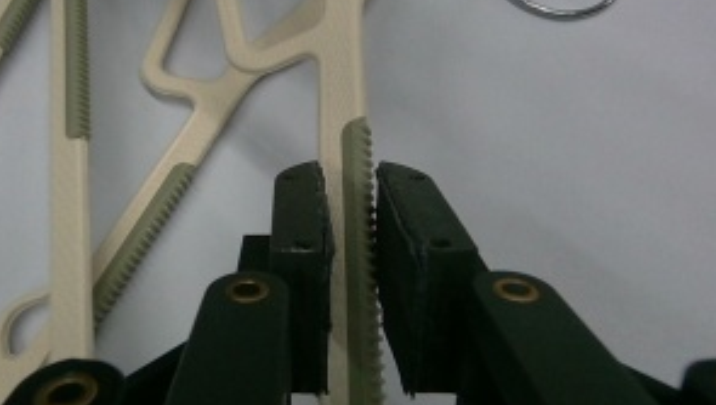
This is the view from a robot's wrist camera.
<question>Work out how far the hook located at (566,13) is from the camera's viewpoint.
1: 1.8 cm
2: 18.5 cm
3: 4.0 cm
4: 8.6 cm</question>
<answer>2: 18.5 cm</answer>
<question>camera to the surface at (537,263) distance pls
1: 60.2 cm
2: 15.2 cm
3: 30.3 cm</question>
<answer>2: 15.2 cm</answer>
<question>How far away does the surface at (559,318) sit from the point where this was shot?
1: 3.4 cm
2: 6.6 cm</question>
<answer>2: 6.6 cm</answer>
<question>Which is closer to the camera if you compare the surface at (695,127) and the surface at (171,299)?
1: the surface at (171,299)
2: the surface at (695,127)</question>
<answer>1: the surface at (171,299)</answer>
